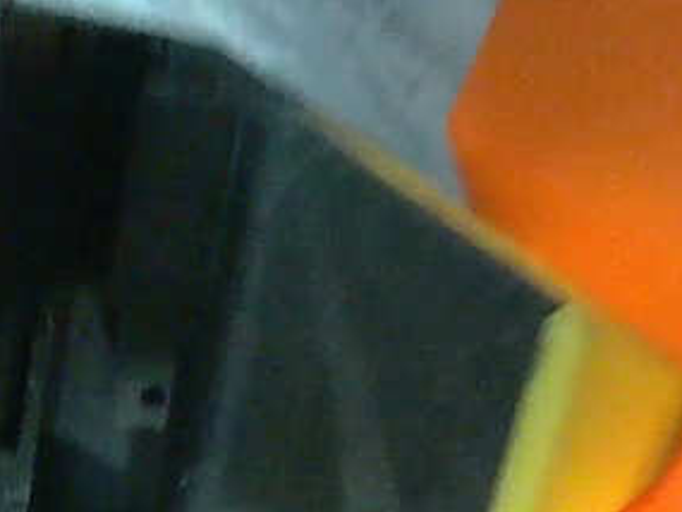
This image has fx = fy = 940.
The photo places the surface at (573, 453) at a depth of ten centimetres.
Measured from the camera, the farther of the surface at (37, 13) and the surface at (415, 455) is the surface at (415, 455).
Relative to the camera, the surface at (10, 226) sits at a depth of eight centimetres.
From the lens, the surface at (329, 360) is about nine centimetres away.
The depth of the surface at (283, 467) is nine centimetres.
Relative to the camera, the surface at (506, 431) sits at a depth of ten centimetres.
